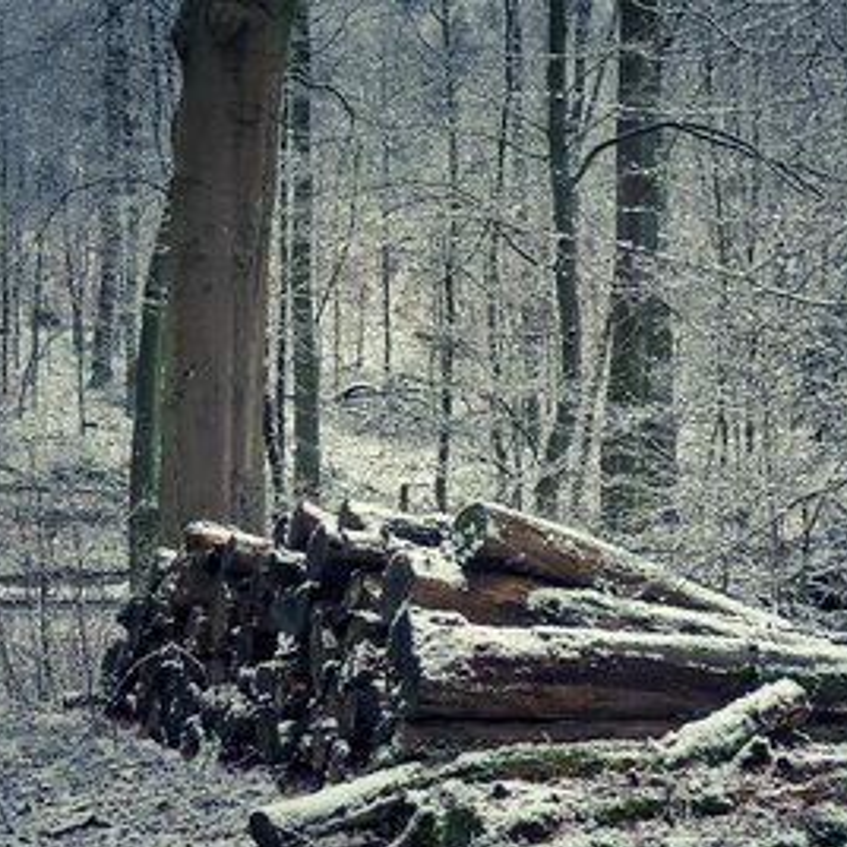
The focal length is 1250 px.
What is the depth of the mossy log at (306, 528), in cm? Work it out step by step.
Opposite edges: (316, 504), (288, 548)
True size ≈ 25.3 cm
Size in the image = √((316 - 288)² + (548 - 504)²) = 52 px
Depth = focal length · true size / size in the image = 1250 · 25.3 / 52 = 608.2 cm
